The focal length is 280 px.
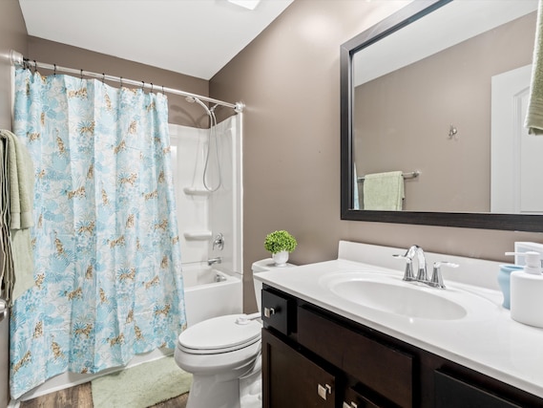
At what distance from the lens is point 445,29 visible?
108 centimetres

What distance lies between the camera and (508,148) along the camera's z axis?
918mm

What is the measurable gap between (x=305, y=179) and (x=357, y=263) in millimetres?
603

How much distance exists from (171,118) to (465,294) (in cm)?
268

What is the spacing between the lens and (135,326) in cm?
207

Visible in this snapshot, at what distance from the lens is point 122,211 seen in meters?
2.05

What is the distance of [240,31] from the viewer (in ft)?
6.90

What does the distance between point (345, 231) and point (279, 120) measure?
92 centimetres

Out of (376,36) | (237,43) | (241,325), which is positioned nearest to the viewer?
(376,36)

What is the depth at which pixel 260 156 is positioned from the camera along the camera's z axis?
216 cm

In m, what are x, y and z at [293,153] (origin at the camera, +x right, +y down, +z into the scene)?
(0.14, -0.32, 1.82)

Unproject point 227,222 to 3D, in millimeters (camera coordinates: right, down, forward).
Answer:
(-395, 163, 2557)

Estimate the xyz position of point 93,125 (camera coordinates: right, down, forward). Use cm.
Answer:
(-123, -54, 197)

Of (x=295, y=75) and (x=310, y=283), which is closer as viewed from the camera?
(x=310, y=283)

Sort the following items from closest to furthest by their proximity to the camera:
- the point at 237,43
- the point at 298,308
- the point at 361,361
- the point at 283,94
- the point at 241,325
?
the point at 361,361 → the point at 298,308 → the point at 241,325 → the point at 283,94 → the point at 237,43

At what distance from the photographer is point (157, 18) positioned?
1.97 meters

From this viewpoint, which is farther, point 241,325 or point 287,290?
point 241,325

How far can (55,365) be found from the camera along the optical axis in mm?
1833

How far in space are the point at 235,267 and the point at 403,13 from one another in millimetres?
2018

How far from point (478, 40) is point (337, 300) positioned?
1008 mm

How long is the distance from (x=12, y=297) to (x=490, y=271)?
6.02 feet

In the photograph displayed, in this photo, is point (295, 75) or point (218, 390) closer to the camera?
point (218, 390)

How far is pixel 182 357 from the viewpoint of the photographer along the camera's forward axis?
4.53 feet
